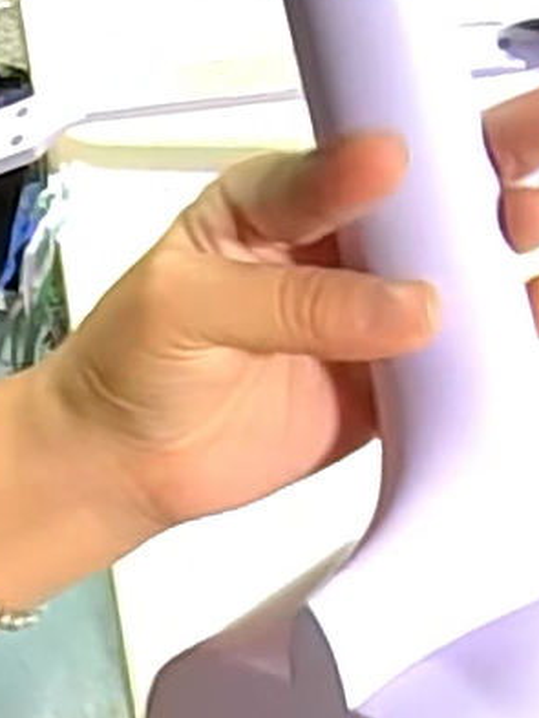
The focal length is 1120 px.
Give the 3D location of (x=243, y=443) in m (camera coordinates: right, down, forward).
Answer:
(-0.006, 0.019, 0.269)

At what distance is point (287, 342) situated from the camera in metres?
0.236

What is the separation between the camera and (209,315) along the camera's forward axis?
0.235 m

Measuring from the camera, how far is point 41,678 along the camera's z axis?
1272 millimetres

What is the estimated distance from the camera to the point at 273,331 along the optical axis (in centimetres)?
23.5

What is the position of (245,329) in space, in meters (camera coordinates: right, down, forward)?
(-0.005, -0.006, 0.236)

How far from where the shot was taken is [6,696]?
1.261 m

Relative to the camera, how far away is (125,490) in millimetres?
271

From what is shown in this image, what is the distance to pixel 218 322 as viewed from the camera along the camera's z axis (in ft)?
0.774

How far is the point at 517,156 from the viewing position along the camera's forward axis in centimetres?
22.4

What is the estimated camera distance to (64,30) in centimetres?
85.5

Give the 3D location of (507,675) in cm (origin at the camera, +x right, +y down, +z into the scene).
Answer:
(4.6, 6.1, 23.2)
